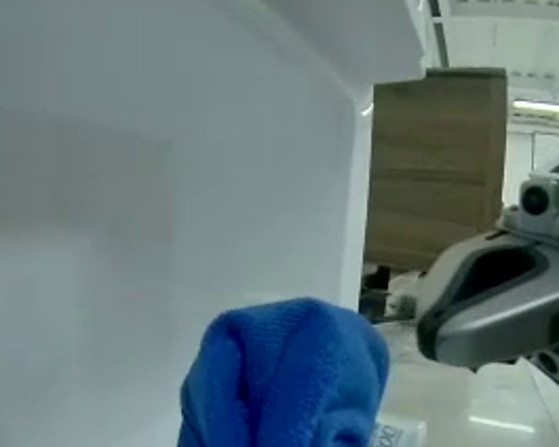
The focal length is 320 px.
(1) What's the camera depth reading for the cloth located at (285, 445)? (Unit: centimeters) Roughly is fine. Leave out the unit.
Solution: 6
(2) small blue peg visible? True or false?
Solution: false
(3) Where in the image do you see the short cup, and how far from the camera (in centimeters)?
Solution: not in the image
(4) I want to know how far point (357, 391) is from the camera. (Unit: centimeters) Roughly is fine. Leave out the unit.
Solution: 8
